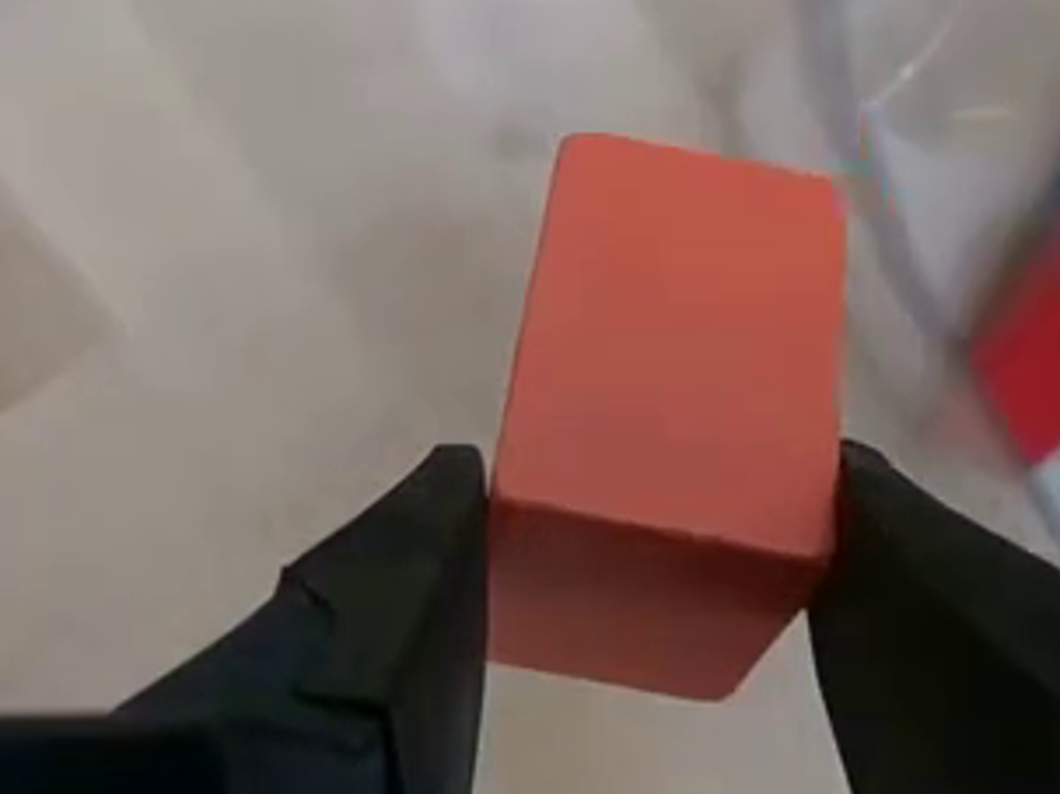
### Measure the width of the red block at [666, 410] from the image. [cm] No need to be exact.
3 cm

